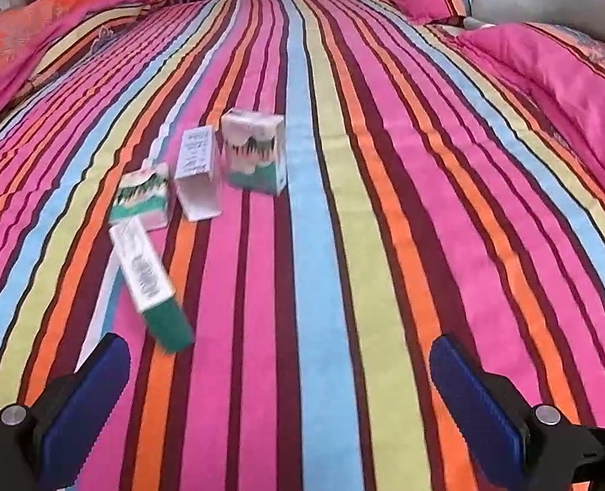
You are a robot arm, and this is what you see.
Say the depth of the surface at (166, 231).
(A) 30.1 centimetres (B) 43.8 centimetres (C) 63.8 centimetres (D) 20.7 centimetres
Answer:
(A) 30.1 centimetres
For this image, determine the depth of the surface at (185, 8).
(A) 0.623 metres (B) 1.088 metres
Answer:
(B) 1.088 metres
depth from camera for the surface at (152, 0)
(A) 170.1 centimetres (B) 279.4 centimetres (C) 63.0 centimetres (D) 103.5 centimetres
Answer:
(D) 103.5 centimetres
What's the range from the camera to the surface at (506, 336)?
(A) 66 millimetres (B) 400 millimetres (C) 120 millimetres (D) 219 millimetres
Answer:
(D) 219 millimetres
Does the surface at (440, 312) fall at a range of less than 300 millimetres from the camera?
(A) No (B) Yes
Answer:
(B) Yes
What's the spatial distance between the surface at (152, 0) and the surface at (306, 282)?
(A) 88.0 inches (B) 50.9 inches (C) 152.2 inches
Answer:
(B) 50.9 inches
